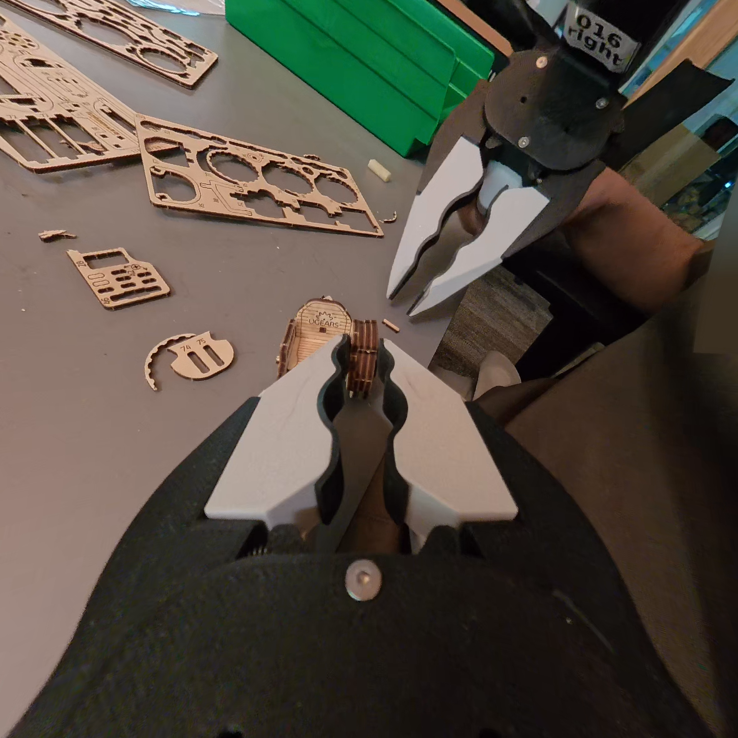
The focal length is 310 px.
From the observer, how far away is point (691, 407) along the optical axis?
0.544 ft

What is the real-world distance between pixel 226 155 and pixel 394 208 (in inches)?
5.92

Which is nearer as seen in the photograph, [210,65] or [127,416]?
[127,416]

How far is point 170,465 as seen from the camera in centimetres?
12.1

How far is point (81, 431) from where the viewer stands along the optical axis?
115mm

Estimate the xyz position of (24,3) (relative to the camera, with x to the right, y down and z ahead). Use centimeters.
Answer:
(-24.9, -26.3, 22.3)

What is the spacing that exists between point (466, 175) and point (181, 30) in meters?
0.353

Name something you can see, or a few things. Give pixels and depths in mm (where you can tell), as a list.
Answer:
- small white block (379, 169): 317 mm
- tiny wooden peg (390, 325): 212 mm
- small wooden model (319, 337)
- green box (359, 67): 333 mm

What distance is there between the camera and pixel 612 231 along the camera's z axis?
0.278m

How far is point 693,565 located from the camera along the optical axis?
0.127 metres

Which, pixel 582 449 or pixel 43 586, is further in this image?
pixel 582 449

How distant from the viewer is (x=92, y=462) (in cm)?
11.2

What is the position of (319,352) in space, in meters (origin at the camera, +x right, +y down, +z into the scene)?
(-0.019, -0.006, 0.118)

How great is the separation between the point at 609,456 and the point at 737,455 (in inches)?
1.82

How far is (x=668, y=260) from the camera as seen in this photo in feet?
0.940

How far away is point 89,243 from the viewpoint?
0.154 m

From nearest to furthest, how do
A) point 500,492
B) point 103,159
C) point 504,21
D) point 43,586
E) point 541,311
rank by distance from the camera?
point 500,492 → point 43,586 → point 103,159 → point 504,21 → point 541,311

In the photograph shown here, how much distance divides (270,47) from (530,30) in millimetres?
1239
